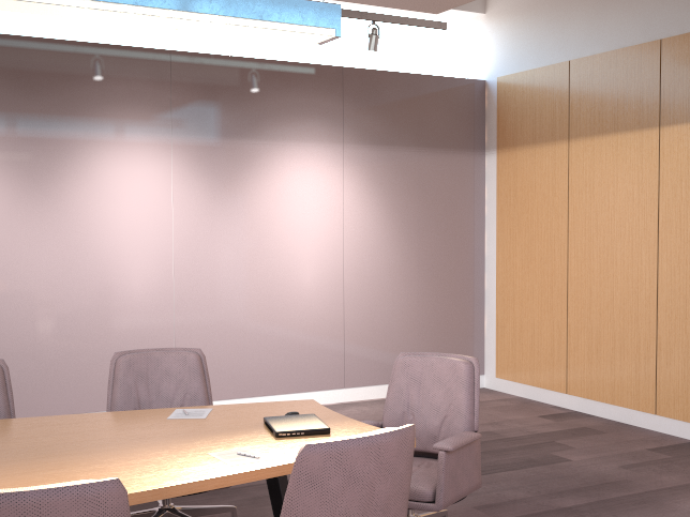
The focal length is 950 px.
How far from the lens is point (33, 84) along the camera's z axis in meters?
7.45

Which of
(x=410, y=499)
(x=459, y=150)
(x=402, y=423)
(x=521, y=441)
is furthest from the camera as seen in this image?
(x=459, y=150)

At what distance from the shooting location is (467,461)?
14.5 feet

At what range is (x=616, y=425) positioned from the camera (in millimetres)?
7489

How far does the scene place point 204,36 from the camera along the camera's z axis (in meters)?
8.36

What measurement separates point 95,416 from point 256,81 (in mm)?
4498

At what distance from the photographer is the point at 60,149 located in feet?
24.8

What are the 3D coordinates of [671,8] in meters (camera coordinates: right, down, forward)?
(2.47, -1.90, 7.06)

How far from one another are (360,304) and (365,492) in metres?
5.77

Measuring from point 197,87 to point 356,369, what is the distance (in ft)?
9.40

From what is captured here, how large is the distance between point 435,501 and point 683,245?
367 cm

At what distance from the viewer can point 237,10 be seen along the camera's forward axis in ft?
12.6

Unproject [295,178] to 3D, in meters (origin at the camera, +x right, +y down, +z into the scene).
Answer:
(-0.43, -0.70, 8.41)

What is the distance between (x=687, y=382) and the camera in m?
6.95

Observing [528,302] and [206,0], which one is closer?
[206,0]

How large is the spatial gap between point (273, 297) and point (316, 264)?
49 cm

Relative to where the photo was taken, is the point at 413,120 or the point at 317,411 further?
the point at 413,120

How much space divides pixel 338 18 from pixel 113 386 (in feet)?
7.38

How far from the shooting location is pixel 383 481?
9.90 feet

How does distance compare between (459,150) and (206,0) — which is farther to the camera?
(459,150)

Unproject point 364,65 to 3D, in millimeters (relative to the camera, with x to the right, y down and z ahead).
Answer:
(193, -1825, 9058)

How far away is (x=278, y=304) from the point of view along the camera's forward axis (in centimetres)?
838

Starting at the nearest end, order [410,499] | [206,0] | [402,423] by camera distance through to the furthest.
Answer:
[206,0]
[410,499]
[402,423]
